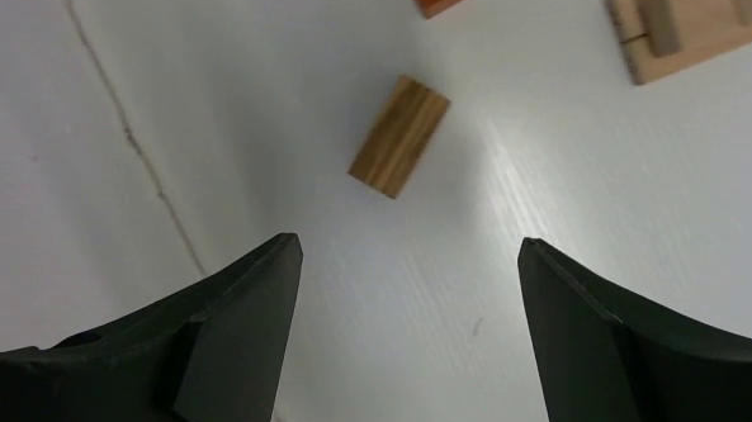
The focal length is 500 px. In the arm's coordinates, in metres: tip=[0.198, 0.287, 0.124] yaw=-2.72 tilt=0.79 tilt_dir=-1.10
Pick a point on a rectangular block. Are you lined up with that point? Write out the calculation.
Rectangular block: at (412, 113)
Where the gripper would land, going straight down: (421, 200)
Gap right in the image ≈ -0.003 m
Gap up in the image ≈ 0.049 m
Image right, in the arm's axes = (cos(yaw), sin(yaw)) = (cos(-2.72), sin(-2.72)) = (-0.912, -0.409)
Image up, in the arm's axes = (-sin(yaw), cos(yaw)) = (0.409, -0.912)
Move = gap right × image right + gap up × image up = -0.003 × (-0.912, -0.409) + 0.049 × (0.409, -0.912) = (0.023, -0.043) m
Goal = tip + move = (0.198, 0.287) + (0.023, -0.043) = (0.221, 0.244) m
Length of the move = √(0.023² + (-0.043)²) = 0.049 m
Lined up (within 0.02 m)? 0.049 ≥ 0.02, so no
